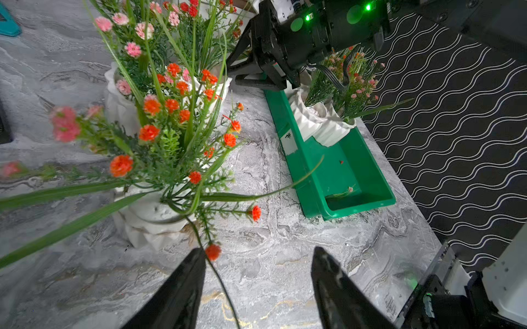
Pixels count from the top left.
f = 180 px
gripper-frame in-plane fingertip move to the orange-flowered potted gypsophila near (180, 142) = left 5.6 cm, then up 3.8 cm
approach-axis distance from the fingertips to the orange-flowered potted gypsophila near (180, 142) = 5.7 cm
